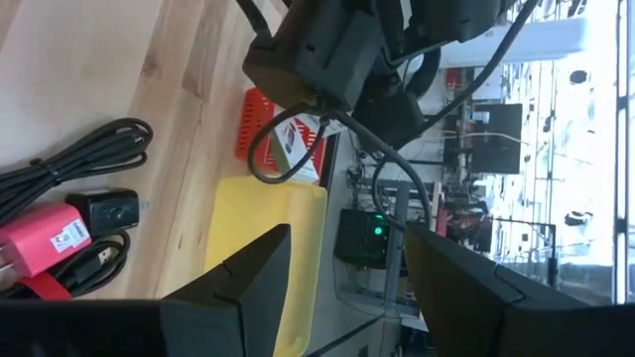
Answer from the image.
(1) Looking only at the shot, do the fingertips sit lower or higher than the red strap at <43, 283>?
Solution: higher
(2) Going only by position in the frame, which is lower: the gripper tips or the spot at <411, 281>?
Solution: the spot at <411, 281>
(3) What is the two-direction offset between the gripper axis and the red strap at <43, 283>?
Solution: left by 0.196 metres / down by 0.084 metres
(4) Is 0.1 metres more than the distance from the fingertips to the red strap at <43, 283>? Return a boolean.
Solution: false
